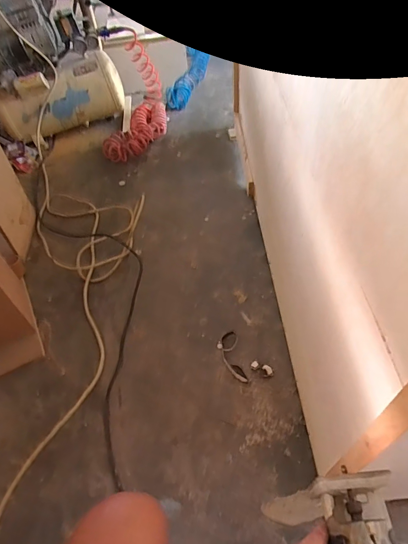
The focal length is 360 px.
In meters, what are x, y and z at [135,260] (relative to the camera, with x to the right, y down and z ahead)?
(-0.207, -0.036, 1.097)

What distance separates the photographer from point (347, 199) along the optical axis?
0.426 meters

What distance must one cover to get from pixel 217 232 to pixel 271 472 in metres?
0.705

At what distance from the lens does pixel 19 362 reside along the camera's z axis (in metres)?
0.904

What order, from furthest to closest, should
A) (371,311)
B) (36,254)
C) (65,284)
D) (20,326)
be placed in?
(36,254)
(65,284)
(20,326)
(371,311)

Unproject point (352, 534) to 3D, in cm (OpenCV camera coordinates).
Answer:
(16.5, 29.2, 39.7)

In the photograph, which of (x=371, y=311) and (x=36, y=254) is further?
(x=36, y=254)

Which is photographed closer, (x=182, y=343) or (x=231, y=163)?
(x=182, y=343)

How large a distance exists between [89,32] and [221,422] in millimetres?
1532

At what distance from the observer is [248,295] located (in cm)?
99.6

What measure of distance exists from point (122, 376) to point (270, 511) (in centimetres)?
42.2

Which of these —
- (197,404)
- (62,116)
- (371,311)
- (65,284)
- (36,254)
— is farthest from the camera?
(62,116)

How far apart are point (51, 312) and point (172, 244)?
40.7cm

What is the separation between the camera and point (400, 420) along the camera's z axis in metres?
0.306

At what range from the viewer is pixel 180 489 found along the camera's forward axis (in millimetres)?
703

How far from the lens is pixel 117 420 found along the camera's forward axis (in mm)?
797

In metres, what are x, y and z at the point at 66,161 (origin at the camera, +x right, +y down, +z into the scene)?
(-0.541, -0.436, 1.434)

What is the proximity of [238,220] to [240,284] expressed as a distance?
27.2cm

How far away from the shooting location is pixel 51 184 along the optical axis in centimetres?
139.5

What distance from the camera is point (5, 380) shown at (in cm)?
87.8

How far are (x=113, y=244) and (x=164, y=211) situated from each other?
8.89 inches

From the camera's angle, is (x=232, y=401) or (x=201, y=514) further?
(x=232, y=401)

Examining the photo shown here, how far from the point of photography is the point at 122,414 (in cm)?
80.4
